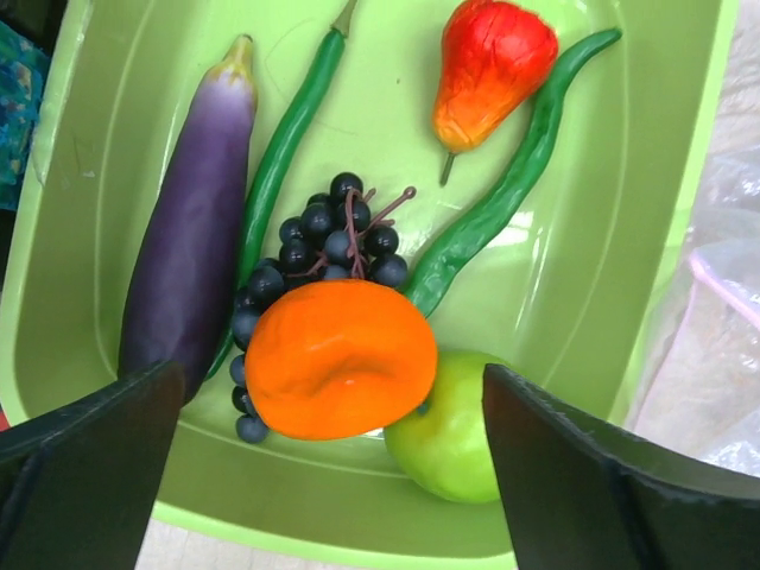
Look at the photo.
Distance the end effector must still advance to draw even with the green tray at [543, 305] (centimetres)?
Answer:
11.4
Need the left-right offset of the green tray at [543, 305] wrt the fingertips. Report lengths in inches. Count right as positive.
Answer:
4.7
